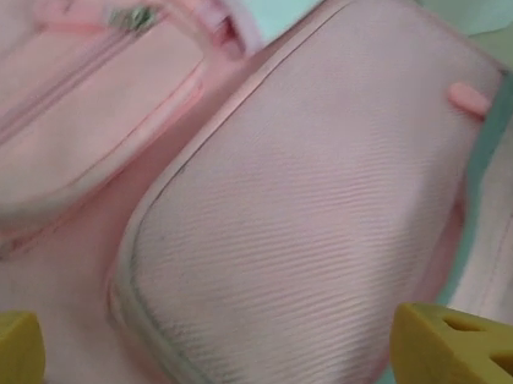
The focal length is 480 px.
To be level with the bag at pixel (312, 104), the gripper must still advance 11.9 centimetres.
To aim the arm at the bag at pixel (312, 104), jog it 4.2 centimetres right and 0.3 centimetres up.
